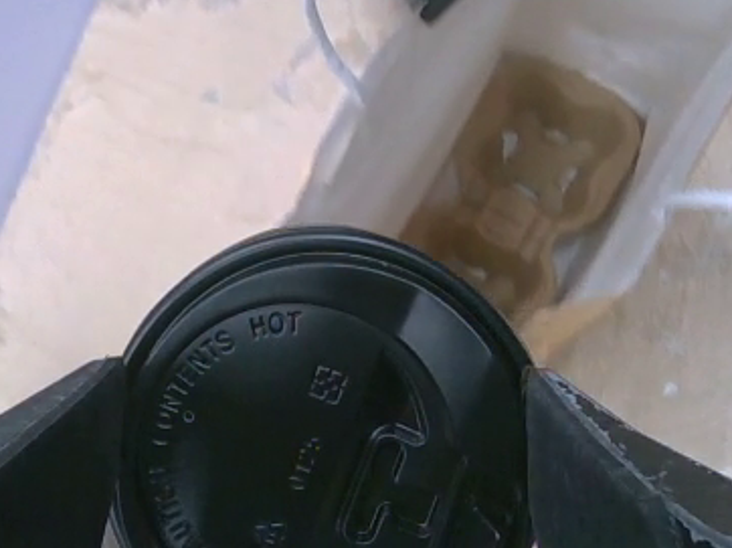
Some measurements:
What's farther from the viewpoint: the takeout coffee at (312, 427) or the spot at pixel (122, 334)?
The spot at pixel (122, 334).
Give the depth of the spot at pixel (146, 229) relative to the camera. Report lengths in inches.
26.6 inches.
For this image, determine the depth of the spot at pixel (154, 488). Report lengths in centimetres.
14.9 centimetres.
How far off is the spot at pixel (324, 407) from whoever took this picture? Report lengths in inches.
5.8 inches.
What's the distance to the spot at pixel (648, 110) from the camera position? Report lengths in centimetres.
50.2 centimetres.
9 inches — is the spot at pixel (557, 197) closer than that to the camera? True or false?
False.
